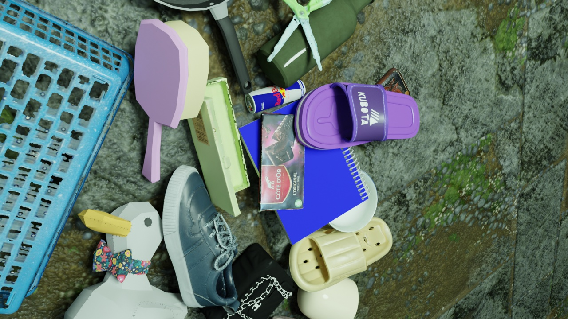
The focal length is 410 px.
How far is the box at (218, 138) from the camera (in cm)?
60.1
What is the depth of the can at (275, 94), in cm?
63.5
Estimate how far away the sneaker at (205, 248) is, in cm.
60.3
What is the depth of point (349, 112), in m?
0.626
